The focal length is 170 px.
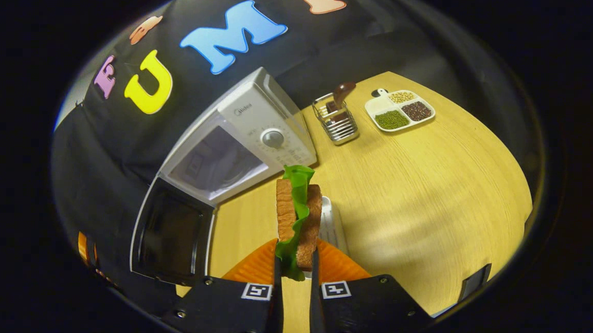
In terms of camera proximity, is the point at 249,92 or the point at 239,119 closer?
the point at 249,92

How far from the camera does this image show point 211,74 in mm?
464

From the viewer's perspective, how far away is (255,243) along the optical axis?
348mm

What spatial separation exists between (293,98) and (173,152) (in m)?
0.454

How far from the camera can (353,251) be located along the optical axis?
22.4 cm

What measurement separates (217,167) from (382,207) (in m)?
0.459

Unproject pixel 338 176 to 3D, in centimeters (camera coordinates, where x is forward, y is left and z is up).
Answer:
(34.1, -8.9, -2.3)

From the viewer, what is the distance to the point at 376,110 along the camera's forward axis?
370 millimetres

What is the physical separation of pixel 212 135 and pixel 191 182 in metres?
0.224

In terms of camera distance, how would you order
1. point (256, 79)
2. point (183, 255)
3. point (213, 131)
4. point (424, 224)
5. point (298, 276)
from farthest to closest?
1. point (183, 255)
2. point (213, 131)
3. point (256, 79)
4. point (424, 224)
5. point (298, 276)

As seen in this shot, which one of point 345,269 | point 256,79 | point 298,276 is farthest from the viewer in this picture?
point 256,79

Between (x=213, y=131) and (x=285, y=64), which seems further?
(x=285, y=64)

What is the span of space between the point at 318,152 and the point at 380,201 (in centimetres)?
21.8

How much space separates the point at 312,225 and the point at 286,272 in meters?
0.046

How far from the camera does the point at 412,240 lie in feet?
0.582

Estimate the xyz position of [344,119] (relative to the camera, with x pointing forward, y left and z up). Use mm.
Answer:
(331, -103, 114)

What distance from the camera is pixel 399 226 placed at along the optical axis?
8.09 inches

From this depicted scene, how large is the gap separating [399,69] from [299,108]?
0.476 m

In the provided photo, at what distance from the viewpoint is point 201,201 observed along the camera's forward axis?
1.649ft

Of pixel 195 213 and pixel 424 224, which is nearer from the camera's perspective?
pixel 424 224

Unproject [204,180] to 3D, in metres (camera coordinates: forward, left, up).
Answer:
(0.477, 0.301, -0.049)

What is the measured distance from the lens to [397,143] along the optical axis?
297mm

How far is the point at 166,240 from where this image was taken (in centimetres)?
37.4
